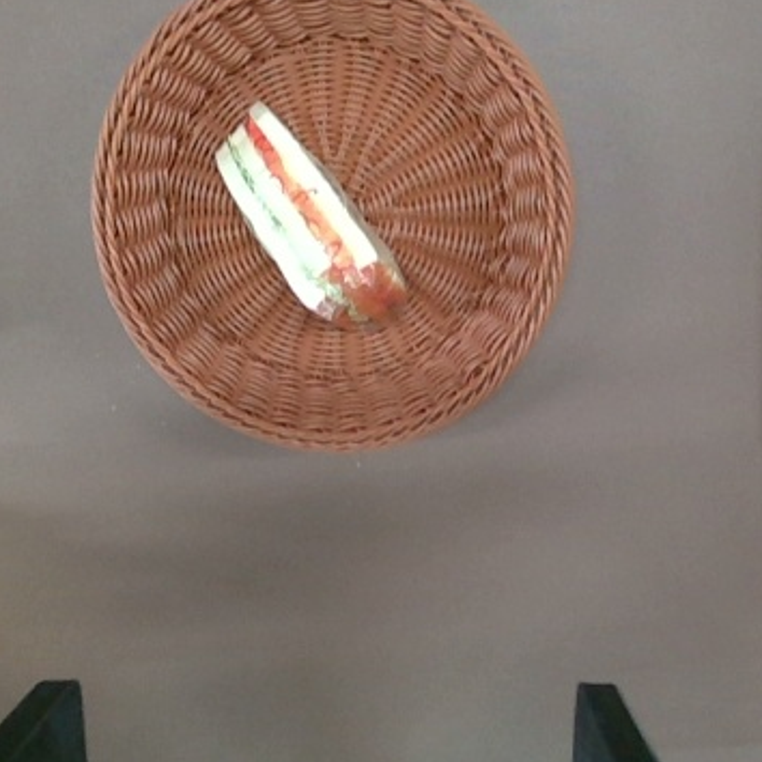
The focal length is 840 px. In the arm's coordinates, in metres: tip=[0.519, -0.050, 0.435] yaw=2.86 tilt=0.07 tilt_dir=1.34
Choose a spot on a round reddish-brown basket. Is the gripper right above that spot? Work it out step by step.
Round reddish-brown basket: at (166, 313)
Spot straight below the gripper: (373, 362)
Error right in the picture ≈ -0.134 m
Error up in the picture ≈ 0.036 m
Picture right, in the arm's axes = (cos(yaw), sin(yaw)) = (cos(2.86), sin(2.86)) = (-0.961, 0.278)
Picture up, in the arm's axes = (-sin(yaw), cos(yaw)) = (-0.278, -0.961)
Move = error right × picture right + error up × picture up = -0.134 × (-0.961, 0.278) + 0.036 × (-0.278, -0.961) = (0.119, -0.072) m
Goal = tip + move = (0.519, -0.050) + (0.119, -0.072) = (0.638, -0.122) m
Length of the move = √(0.119² + (-0.072)²) = 0.139 m
Lined up (within 0.02 m)? 0.139 ≥ 0.02, so no
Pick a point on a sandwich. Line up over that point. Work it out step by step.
Sandwich: at (304, 218)
Spot straight below the gripper: (373, 362)
Error right in the picture ≈ -0.036 m
Error up in the picture ≈ 0.095 m
Picture right, in the arm's axes = (cos(yaw), sin(yaw)) = (cos(2.86), sin(2.86)) = (-0.961, 0.278)
Picture up, in the arm's axes = (-sin(yaw), cos(yaw)) = (-0.278, -0.961)
Move = error right × picture right + error up × picture up = -0.036 × (-0.961, 0.278) + 0.095 × (-0.278, -0.961) = (0.008, -0.101) m
Goal = tip + move = (0.519, -0.050) + (0.008, -0.101) = (0.527, -0.151) m
Length of the move = √(0.008² + (-0.101)²) = 0.101 m
Lined up to begin with (within 0.02 m)? 0.101 ≥ 0.02, so no
